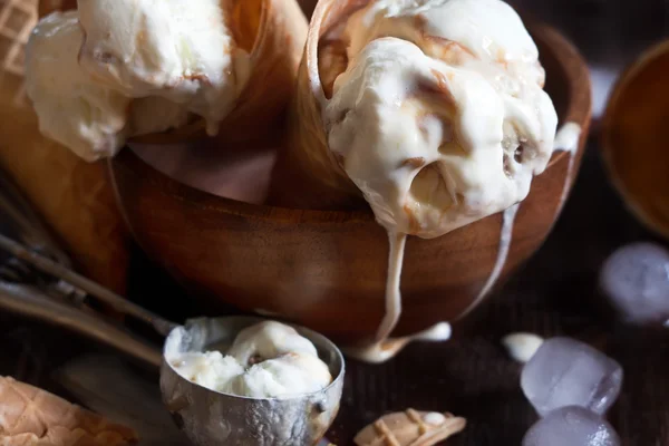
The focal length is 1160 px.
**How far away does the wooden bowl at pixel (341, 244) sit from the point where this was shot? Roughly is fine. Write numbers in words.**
Thirty-four centimetres.

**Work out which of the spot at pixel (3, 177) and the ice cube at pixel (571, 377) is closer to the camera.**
The ice cube at pixel (571, 377).

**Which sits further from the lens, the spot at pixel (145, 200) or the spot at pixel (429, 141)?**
The spot at pixel (145, 200).

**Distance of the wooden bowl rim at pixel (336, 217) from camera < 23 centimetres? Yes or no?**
No.

